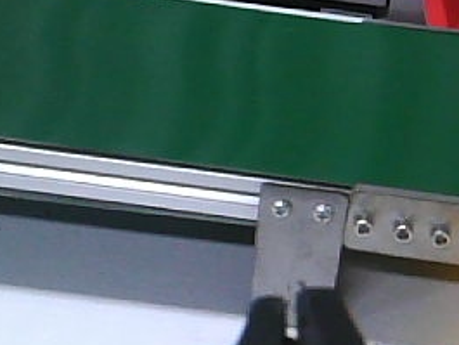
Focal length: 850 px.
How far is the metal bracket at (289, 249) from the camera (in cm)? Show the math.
Actual span ≈ 3.2 cm
Edges: (258, 246), (340, 254)
Span in the image = √((340 - 258)² + (254 - 246)²) = 82 px
Depth = focal length × actual span / span in the image = 850 × 3.2 / 82 = 33.2 cm
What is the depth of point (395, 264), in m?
0.385
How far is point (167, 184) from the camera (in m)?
0.322
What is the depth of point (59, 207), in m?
0.400
